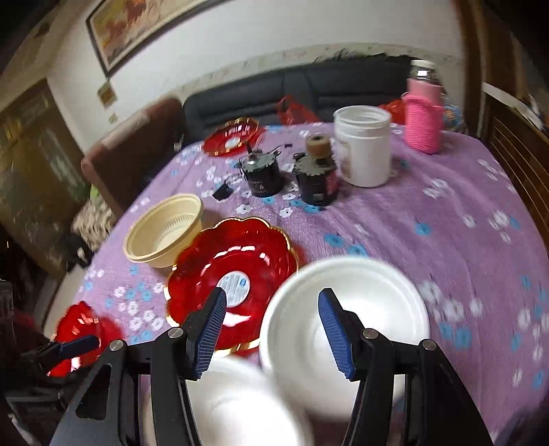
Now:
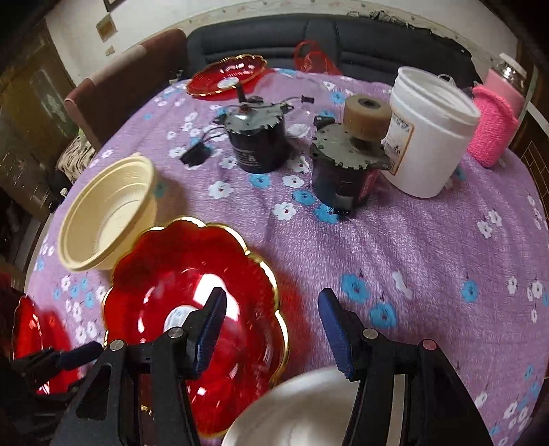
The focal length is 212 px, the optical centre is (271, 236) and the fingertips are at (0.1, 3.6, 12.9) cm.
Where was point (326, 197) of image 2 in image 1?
[309, 199]
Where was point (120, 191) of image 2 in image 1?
[169, 220]
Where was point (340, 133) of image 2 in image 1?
[309, 160]
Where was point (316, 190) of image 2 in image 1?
[303, 198]
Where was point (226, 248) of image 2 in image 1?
[256, 229]
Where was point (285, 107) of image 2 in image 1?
[276, 152]
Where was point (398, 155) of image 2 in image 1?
[348, 164]
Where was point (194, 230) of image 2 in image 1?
[236, 224]
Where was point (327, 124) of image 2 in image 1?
[301, 157]
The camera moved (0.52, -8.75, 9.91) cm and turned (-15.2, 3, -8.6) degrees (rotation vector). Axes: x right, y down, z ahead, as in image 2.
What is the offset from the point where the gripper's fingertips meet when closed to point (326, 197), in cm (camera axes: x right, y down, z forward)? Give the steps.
In image 1: (309, 199)
Lens distortion: small
Corrected for the turn = (309, 199) rotated by (15.2, -3, 8.6) degrees = (310, 144)
Disparity in y = 144 - 197 = -53 px
Pixels from centre = 144 - 236 = -92 px
Depth = (focal length * move down - pixels from centre * move ahead) / disparity = (212 * (-8.75) - (-92) * 9.91) / (-53) = (-1855 - (-911.72)) / (-53) = -943.28 / (-53) = 17.8 cm
Right of the camera: about 4.8 cm
Down from the camera: about -3.5 cm
Offset = (right, down, depth) - fingertips = (4.8, -3.5, 17.8) - (0.1, 3.6, 12.9) = (4.7, -7.1, 4.9) cm
Would closing now pinch that exact spot? no
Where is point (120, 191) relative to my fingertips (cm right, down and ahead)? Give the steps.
In image 1: (169, 220)
Lens distortion: too large to triangulate
Depth: about 22.0 cm
Right of the camera: about -19.7 cm
Down from the camera: about -5.9 cm
Offset = (right, down, depth) - fingertips = (-19.7, -5.9, 22.0) - (0.1, 3.6, 12.9) = (-19.8, -9.5, 9.1) cm
Would closing now pinch that exact spot? no
